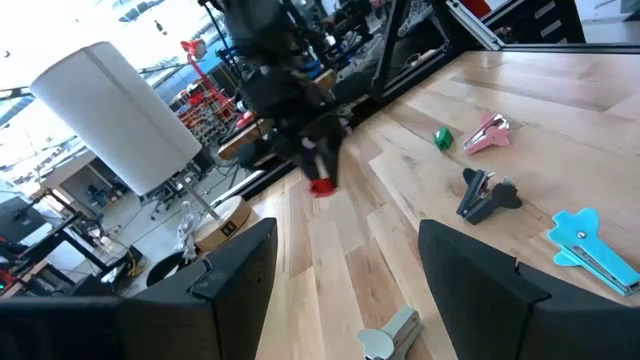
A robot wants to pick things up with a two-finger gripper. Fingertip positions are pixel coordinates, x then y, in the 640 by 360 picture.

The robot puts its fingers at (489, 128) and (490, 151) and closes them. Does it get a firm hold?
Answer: Yes

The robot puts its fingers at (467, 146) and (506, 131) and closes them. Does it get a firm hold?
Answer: No

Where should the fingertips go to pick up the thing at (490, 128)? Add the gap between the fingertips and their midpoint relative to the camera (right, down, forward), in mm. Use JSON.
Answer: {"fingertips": [[456, 154], [519, 126]], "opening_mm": 75, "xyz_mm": [202, -52, 395]}

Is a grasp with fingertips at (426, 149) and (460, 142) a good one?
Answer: Yes

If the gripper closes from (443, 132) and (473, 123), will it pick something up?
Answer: No

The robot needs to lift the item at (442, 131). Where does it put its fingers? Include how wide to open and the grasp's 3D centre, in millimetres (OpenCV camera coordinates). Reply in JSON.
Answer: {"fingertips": [[431, 145], [458, 138]], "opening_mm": 40, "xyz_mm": [173, -58, 457]}

